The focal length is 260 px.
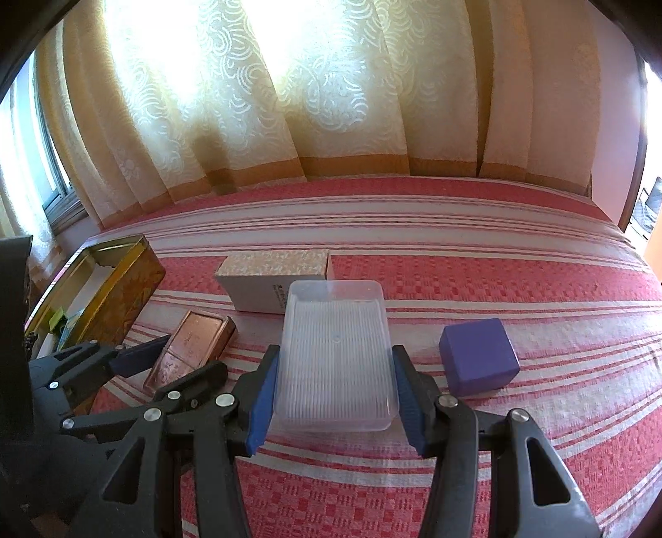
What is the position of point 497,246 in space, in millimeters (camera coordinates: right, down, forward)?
(158, -24, 206)

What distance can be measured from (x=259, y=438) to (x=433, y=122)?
1.208 feet

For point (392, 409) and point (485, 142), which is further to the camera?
point (485, 142)

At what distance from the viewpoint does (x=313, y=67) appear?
24.7cm

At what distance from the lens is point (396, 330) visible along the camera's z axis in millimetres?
158

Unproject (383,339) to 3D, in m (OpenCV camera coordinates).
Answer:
(0.025, 0.033, 0.114)

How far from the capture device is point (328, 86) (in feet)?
0.86

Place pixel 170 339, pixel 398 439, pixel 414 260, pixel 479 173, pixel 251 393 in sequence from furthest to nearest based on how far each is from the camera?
1. pixel 479 173
2. pixel 414 260
3. pixel 170 339
4. pixel 398 439
5. pixel 251 393

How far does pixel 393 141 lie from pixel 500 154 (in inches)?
6.35

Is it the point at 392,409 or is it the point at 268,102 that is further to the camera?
the point at 268,102

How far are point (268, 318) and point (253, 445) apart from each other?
0.395 feet

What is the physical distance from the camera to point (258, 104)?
0.915 ft

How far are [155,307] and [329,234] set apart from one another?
0.627 ft

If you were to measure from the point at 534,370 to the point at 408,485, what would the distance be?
0.344 ft

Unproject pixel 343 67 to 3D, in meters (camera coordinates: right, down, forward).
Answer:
(0.014, -0.245, 0.238)

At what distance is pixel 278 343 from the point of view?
163mm

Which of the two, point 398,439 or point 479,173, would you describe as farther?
point 479,173

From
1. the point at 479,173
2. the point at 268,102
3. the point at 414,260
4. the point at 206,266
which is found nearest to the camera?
the point at 414,260

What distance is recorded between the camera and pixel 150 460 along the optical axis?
0.133ft

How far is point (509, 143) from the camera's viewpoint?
0.870 ft

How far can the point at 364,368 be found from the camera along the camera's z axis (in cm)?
10.4

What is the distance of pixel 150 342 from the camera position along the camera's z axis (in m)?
0.14
